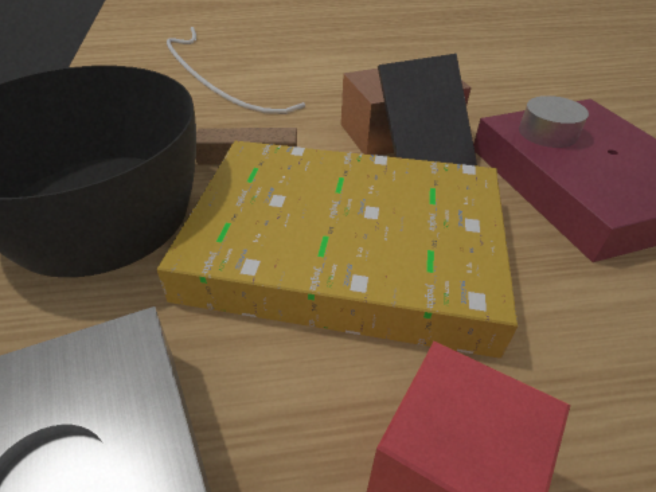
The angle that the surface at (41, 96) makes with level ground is 83°.
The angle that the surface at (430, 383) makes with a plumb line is 90°.
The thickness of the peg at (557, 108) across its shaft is 4 centimetres.
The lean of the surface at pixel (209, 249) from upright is 90°.
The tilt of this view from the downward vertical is 47°.
